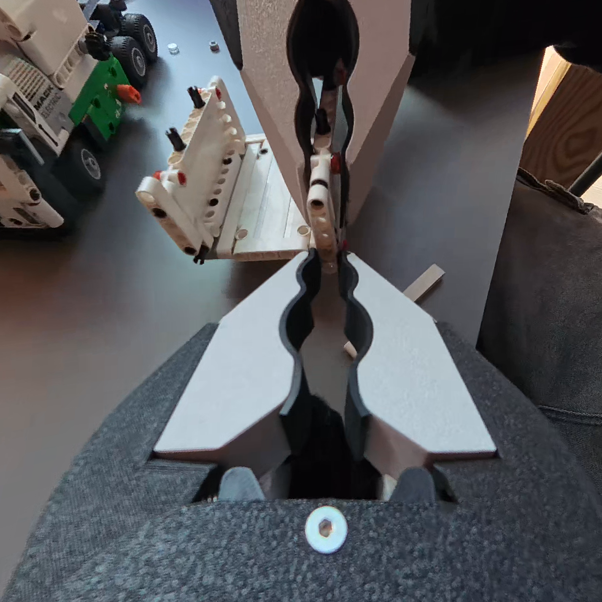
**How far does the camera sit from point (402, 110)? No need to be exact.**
25 centimeters.

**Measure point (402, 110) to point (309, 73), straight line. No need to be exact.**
My estimate is 13 centimeters.

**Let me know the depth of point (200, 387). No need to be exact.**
Looks like 8 centimeters.

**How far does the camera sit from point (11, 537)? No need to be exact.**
I'd estimate 15 centimeters.

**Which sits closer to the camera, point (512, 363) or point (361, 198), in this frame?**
Point (361, 198) is closer.

